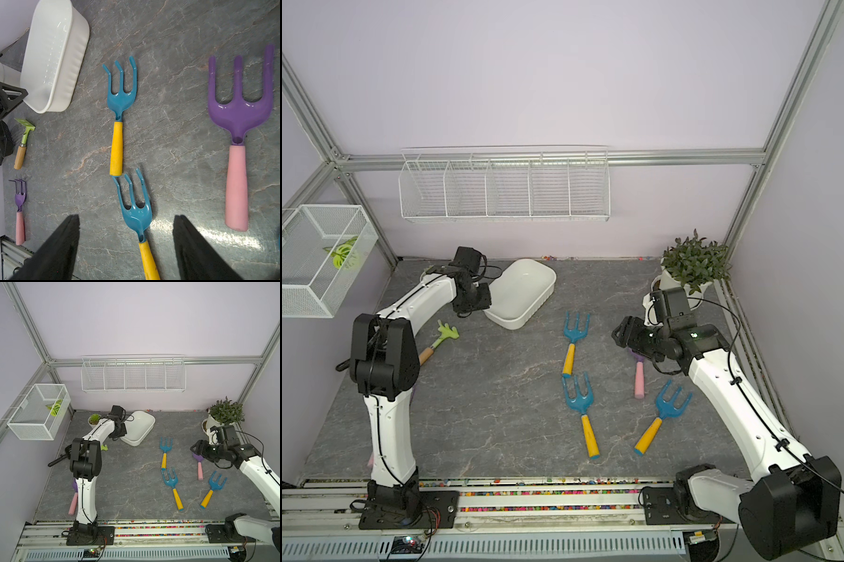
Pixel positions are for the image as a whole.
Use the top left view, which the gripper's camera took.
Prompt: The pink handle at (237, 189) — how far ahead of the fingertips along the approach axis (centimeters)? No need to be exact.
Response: 9

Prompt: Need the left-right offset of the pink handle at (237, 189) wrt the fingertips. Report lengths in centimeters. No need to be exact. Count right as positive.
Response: 14

